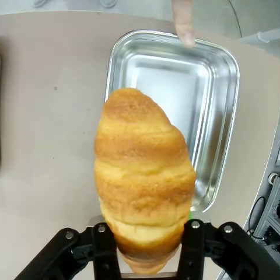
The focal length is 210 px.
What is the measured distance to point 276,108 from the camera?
259mm

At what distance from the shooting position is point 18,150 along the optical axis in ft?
0.796

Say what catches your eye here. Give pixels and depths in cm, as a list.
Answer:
- container (213, 117): 23.7 cm

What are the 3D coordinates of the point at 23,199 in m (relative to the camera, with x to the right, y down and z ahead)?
(-0.166, 0.085, 0.261)

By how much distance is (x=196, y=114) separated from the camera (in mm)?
251

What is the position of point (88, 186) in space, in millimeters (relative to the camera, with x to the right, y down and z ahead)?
(-67, 61, 263)

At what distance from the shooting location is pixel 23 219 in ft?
0.882

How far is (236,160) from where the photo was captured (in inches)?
10.75

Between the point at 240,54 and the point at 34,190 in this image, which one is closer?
the point at 240,54

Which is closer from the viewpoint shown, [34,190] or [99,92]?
[99,92]

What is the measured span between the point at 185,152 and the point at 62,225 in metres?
0.249

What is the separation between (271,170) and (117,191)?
1553mm

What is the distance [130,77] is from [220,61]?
0.332 ft

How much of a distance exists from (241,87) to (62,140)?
0.238 meters

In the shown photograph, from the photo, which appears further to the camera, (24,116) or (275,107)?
(275,107)

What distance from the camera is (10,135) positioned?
0.237 metres

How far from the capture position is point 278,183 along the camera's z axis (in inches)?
47.51

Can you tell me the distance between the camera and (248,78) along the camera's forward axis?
0.804 feet
